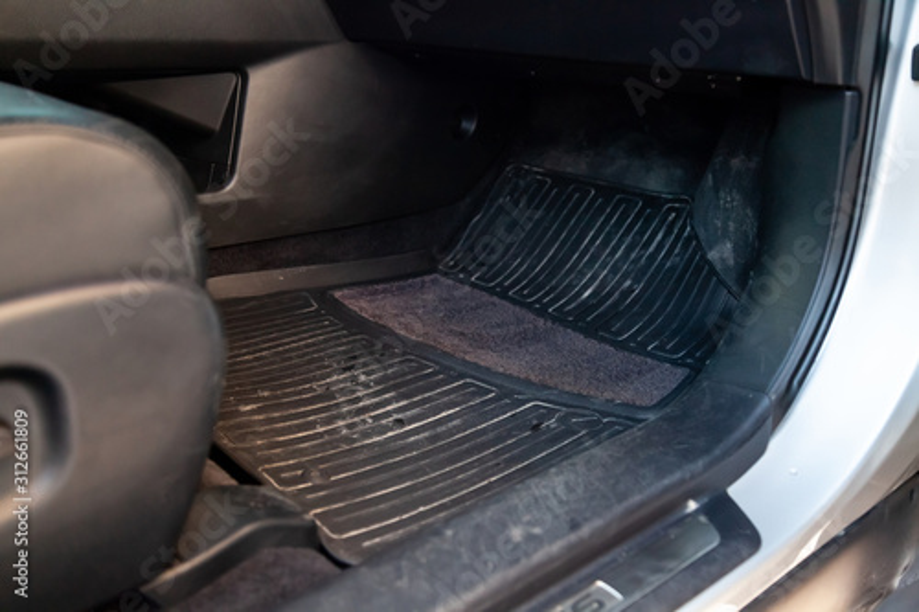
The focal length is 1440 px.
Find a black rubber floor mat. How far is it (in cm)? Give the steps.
Position in the image: (375, 425)
Opposite edges: (228, 388), (625, 429)
Size in pixels = √((625 - 228)² + (429 - 388)²) = 399 px
Actual size ≈ 46.0 cm
Distance = focal length × actual size / size in pixels = 1440 × 46.0 / 399 = 166.0 cm
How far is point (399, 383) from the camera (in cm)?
177.5
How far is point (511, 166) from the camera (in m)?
2.250
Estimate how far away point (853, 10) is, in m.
1.453
